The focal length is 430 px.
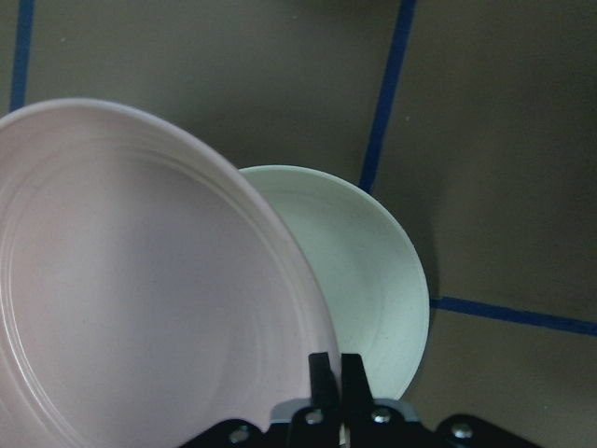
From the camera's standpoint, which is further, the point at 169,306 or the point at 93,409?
the point at 93,409

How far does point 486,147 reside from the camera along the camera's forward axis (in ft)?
0.89

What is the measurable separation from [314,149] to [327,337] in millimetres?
147

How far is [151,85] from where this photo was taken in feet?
0.89

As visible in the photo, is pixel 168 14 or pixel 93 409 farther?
pixel 168 14

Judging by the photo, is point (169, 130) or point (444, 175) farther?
point (444, 175)

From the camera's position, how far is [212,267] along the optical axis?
0.576ft

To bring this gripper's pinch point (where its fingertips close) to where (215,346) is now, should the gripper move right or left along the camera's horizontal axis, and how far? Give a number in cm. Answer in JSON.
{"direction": "left", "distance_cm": 4.9}

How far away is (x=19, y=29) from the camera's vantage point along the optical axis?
0.27 metres

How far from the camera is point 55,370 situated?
20.4 centimetres

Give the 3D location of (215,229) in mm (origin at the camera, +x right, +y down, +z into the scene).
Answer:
(-34, 2, 169)

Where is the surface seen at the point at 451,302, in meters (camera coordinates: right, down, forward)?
(0.099, 0.053, 0.288)

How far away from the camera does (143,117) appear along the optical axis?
15.0 centimetres

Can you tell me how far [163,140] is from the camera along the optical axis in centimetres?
15.5

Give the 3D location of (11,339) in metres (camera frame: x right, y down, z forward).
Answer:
(-0.137, 0.055, 0.202)

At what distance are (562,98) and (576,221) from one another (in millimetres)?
78

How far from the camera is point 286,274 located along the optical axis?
0.523 ft

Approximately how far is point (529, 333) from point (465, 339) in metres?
0.04

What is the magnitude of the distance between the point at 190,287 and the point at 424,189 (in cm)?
16.5

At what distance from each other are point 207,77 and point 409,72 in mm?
125

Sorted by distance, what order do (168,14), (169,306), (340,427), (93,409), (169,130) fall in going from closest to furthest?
(340,427) < (169,130) < (169,306) < (93,409) < (168,14)

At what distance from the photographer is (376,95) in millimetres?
268

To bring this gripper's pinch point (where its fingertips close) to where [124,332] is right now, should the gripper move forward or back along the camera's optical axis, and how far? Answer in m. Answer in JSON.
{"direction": "forward", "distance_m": 0.031}

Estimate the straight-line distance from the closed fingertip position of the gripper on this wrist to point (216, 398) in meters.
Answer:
0.06

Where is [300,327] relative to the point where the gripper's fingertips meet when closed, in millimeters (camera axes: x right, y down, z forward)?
(-13, -19, 3)

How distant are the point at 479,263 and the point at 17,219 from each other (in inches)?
10.25

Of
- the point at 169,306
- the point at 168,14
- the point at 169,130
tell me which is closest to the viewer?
the point at 169,130
